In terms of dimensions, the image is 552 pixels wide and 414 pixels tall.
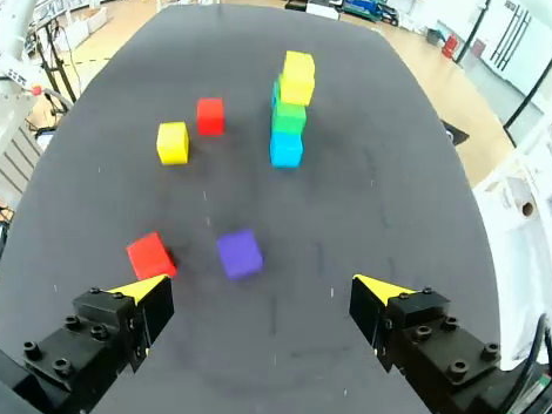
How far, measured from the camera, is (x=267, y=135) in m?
0.299

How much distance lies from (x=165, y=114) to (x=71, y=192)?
0.162 meters

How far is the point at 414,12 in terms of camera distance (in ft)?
9.613

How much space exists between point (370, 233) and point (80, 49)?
3.194 m

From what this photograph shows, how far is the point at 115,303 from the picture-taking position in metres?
0.067

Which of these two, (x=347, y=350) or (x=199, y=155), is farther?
(x=199, y=155)

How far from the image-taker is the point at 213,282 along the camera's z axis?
210 millimetres

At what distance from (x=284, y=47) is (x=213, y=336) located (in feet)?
1.642

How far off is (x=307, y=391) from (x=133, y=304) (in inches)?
7.14

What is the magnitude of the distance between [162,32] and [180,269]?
20.65 inches

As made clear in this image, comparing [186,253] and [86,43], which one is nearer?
[186,253]

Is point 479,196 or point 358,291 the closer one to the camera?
point 358,291

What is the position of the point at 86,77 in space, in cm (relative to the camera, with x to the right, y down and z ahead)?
(-163.0, -108.3, 144.6)

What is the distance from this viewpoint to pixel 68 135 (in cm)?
25.5

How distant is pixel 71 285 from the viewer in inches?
6.95

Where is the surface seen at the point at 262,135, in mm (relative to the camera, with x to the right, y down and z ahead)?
(-17, -88, 298)

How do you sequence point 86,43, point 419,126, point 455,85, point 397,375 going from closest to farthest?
point 397,375, point 419,126, point 86,43, point 455,85

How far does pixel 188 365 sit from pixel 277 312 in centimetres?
9.3

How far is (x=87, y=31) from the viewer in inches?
68.17

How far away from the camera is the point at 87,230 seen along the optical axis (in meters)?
0.206

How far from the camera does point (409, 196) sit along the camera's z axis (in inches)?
11.39

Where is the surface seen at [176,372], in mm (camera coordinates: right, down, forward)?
(-83, 144, 166)

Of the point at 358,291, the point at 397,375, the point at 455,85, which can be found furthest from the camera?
the point at 455,85
